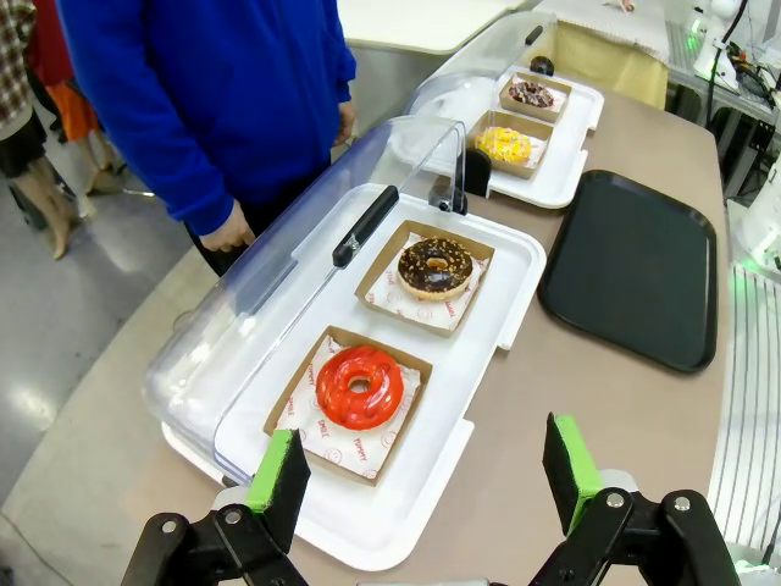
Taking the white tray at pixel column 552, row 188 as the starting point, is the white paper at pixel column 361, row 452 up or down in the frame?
down
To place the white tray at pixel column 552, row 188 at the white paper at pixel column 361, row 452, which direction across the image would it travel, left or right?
left
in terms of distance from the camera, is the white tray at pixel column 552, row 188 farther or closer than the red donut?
farther
